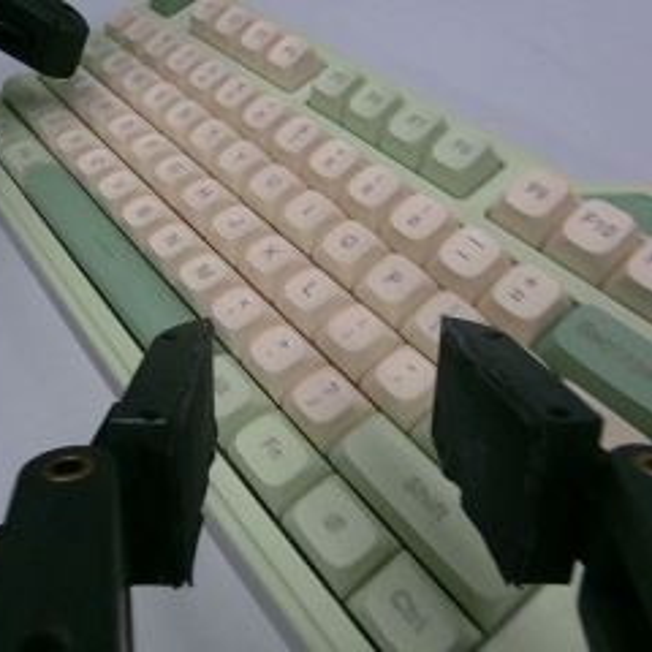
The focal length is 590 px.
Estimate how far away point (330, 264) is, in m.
0.17
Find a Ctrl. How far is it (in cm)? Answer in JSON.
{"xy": [408, 615], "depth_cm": 11.8}
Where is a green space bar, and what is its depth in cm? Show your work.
Position in the image: (145, 302)
Opposite edges: (83, 269), (120, 238)
Size in the image = √((120 - 83)² + (269 - 238)²) = 48 px
True size ≈ 1.6 cm
Depth = focal length × true size / size in the image = 590 × 1.6 / 48 = 19.7 cm
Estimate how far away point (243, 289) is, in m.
0.17
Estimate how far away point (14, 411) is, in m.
0.20
